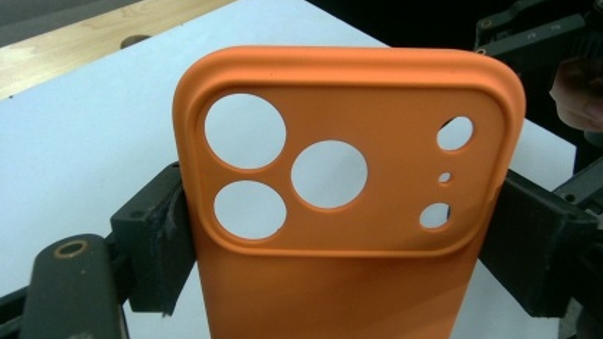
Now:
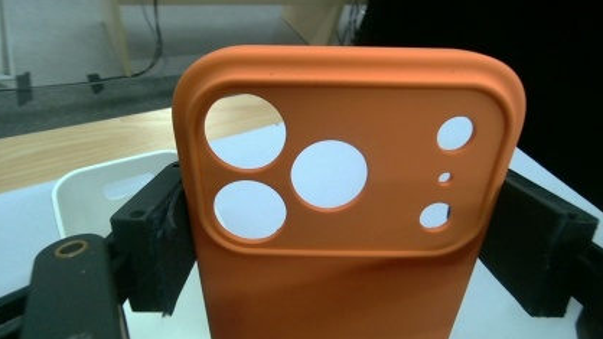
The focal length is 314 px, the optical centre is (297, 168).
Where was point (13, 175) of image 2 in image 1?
out of view
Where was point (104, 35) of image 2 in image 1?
out of view
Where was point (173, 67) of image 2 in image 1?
out of view
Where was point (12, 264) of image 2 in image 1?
out of view
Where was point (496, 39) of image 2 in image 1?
out of view
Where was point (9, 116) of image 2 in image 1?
out of view
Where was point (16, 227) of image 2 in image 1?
out of view
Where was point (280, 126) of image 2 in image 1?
[20, 96]
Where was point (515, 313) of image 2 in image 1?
hidden
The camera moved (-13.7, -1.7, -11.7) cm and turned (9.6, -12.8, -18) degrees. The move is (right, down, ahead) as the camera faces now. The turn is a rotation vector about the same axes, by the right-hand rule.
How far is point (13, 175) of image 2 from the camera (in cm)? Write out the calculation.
Match in image 1: out of view, so can't triangulate
Depth ≈ 33.6 cm
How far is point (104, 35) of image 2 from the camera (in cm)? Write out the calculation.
Match in image 1: out of view, so can't triangulate
Depth ≈ 162.8 cm
